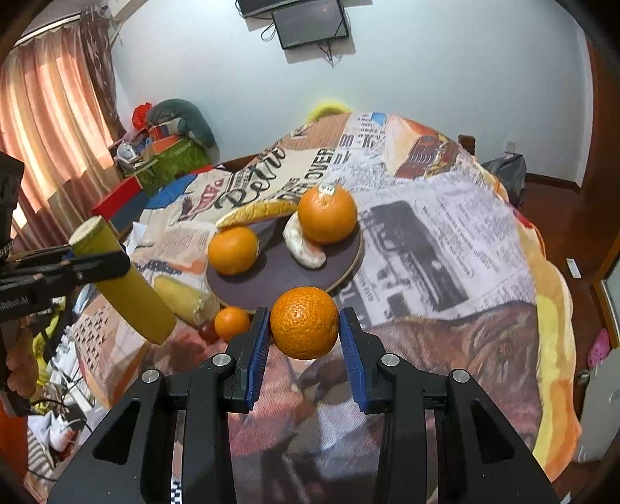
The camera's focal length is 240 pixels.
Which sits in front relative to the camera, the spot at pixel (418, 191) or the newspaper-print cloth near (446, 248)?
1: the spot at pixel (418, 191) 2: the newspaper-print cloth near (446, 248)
2
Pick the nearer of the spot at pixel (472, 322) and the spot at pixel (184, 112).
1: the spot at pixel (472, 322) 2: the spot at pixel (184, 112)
1
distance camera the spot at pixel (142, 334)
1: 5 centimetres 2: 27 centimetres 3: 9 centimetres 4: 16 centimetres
4
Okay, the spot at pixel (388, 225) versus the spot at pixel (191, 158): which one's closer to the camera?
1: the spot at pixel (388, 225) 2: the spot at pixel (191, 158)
1
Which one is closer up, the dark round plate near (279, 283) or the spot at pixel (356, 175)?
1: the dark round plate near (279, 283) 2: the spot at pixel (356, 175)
1
